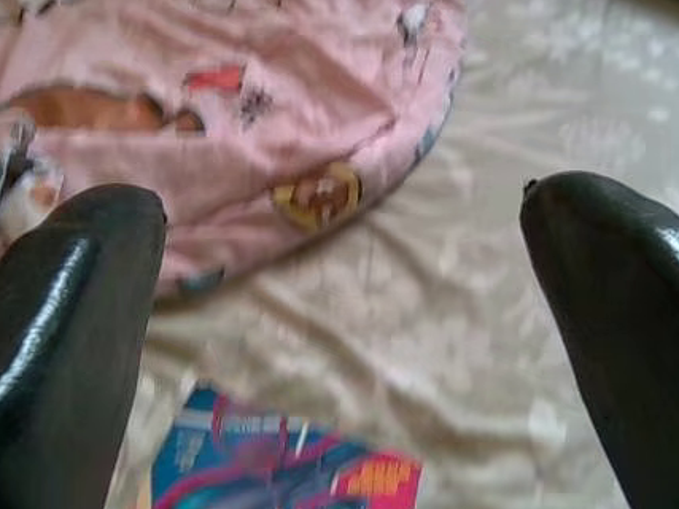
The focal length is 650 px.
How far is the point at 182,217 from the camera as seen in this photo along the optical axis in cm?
44.3

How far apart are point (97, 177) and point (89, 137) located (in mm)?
37

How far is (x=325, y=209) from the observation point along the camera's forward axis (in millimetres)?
469

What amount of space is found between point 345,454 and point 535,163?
329 millimetres

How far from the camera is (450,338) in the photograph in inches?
17.06

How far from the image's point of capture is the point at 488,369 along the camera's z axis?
1.375ft

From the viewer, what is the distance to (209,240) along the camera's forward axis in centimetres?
44.0

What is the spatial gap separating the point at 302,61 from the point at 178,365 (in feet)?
1.107

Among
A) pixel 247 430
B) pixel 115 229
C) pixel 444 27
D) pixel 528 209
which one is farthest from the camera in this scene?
pixel 444 27

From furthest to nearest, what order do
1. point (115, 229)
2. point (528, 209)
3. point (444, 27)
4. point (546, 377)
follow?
point (444, 27) → point (546, 377) → point (528, 209) → point (115, 229)

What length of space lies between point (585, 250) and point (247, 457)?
306 mm

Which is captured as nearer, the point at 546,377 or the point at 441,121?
the point at 546,377

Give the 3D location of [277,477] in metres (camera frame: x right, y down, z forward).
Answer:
(-0.034, 0.121, 0.352)

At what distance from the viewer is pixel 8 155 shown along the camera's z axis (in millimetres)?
405

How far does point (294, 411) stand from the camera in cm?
38.7

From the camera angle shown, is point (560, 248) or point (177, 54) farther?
point (177, 54)

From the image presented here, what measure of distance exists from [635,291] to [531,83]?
631mm

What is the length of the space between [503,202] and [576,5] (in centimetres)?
40.4

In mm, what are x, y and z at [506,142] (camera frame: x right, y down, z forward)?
(155, -105, 582)

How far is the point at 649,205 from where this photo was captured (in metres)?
0.078

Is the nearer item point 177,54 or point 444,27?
point 177,54

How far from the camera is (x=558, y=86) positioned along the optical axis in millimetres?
653

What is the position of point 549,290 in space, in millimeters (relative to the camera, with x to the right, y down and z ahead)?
(33, 5, 100)
